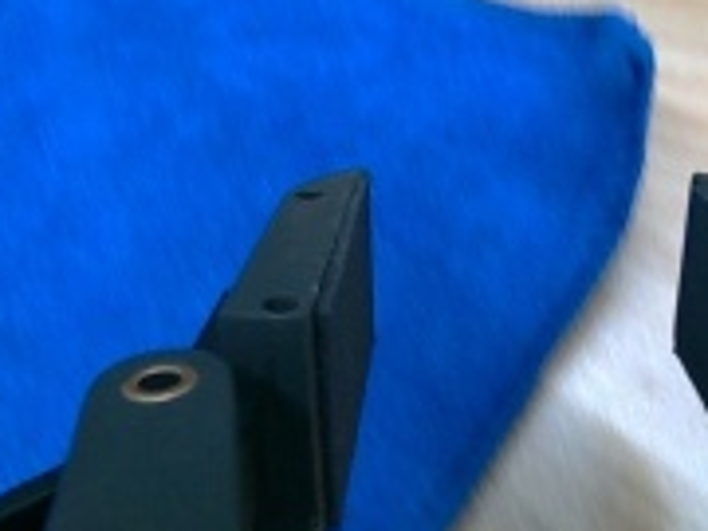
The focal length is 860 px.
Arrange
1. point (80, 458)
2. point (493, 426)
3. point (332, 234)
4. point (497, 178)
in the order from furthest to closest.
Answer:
1. point (497, 178)
2. point (493, 426)
3. point (332, 234)
4. point (80, 458)

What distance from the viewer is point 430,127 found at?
15.7cm

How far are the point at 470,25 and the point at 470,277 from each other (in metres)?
0.056

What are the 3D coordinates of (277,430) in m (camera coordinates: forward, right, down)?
(0.078, -0.006, 0.014)

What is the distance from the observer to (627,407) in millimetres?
127

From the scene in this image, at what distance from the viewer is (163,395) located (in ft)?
0.231

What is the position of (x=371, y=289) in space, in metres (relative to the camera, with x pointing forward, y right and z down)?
(0.109, 0.003, 0.003)

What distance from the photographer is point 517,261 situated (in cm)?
14.2

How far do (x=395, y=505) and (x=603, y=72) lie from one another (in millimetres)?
88

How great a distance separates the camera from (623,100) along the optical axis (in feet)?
0.502

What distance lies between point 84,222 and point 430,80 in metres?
0.068

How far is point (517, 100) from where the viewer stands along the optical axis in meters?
0.157

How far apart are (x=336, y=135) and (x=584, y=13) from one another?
55 millimetres

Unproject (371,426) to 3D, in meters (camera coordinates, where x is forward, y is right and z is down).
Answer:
(0.133, 0.003, 0.024)

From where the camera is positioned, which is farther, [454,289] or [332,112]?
[332,112]

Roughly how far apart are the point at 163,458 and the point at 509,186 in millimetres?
99

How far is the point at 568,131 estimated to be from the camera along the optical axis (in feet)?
0.499

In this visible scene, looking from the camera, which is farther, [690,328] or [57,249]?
[57,249]

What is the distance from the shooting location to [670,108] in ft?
0.499

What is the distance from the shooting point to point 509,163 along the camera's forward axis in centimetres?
15.2

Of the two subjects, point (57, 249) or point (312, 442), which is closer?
point (312, 442)

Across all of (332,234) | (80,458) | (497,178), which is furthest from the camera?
(497,178)
